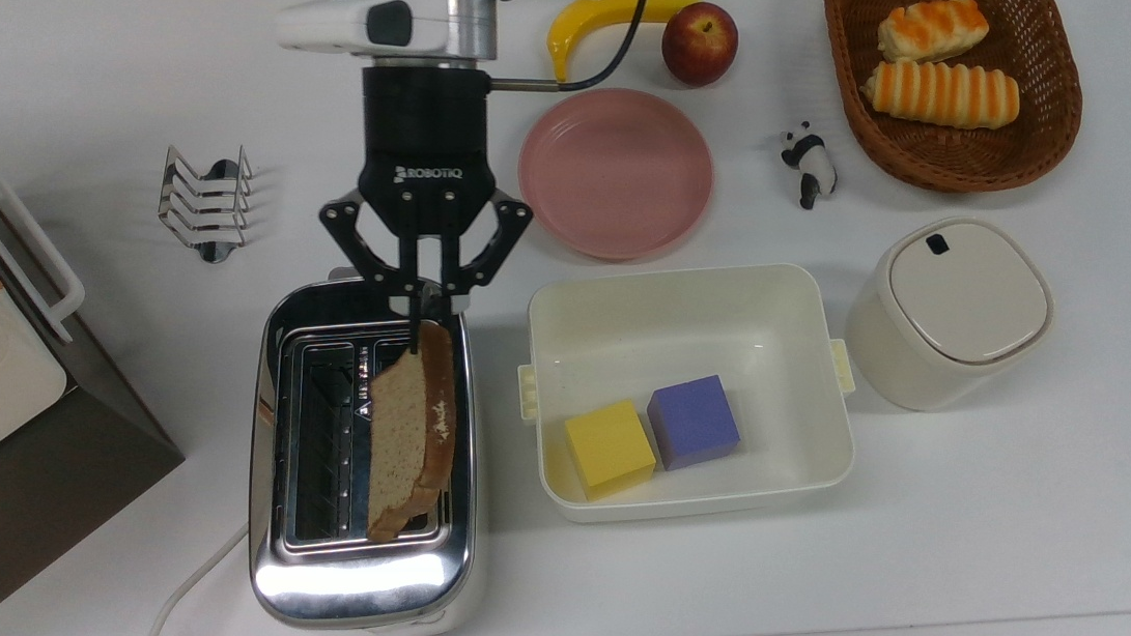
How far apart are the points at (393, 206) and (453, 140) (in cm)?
5.9
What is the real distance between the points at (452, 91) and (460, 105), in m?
0.009
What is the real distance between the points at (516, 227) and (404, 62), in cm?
12.0
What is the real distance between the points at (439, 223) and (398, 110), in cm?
7.5
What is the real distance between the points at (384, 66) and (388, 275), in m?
0.126
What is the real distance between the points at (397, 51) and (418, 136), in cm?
5.1
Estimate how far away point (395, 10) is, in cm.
49.8
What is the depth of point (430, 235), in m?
0.581
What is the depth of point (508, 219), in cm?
57.5
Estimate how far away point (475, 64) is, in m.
0.560
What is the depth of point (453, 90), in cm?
53.7
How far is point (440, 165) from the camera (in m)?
0.564
